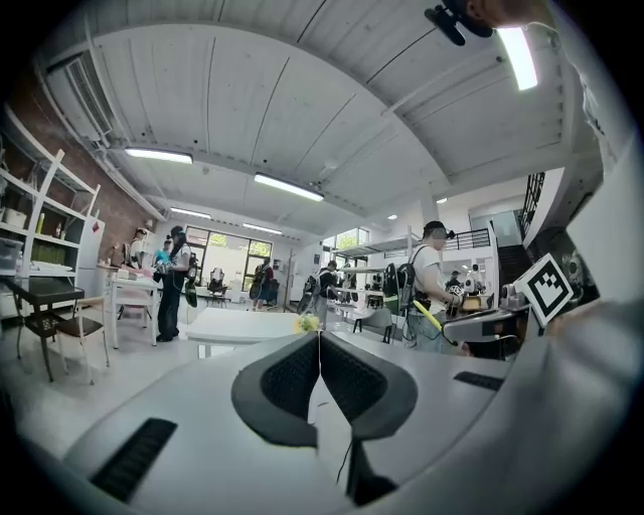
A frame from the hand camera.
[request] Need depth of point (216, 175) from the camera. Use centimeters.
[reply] 248.4
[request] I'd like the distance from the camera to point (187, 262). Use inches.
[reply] 63.1
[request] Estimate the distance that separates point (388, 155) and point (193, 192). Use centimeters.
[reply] 437.2
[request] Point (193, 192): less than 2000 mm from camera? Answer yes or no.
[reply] no
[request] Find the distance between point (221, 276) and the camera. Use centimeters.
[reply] 482.6
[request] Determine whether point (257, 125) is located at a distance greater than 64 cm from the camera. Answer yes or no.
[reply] yes
